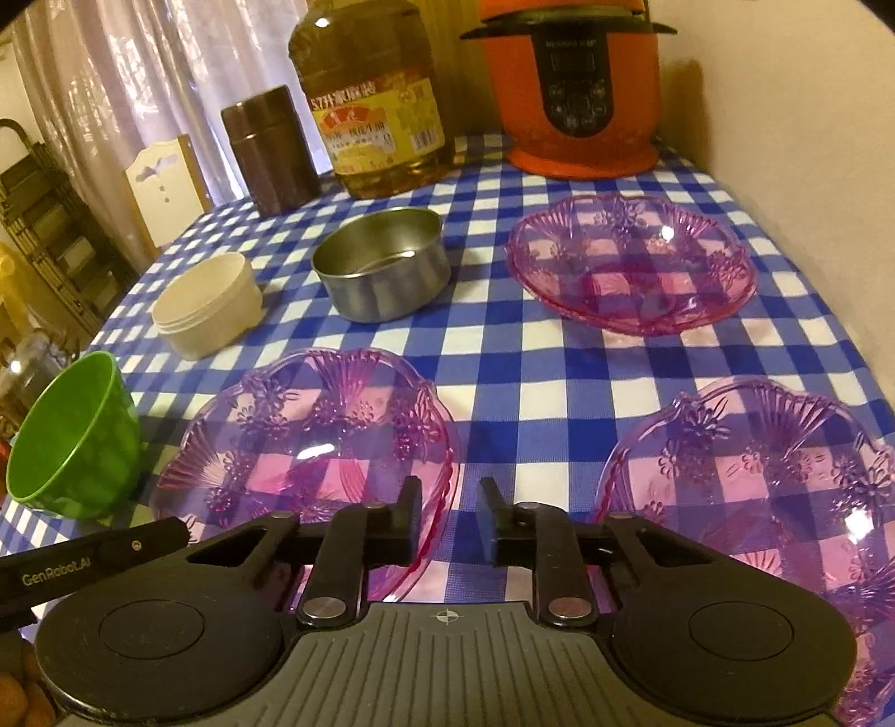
In reality, the small steel bowl is 96 mm wide.
For the small steel bowl versus the brown canister located at (262, 124), the deeper object is the brown canister.
In this image, the depth of the large oil bottle is roughly 360 mm.
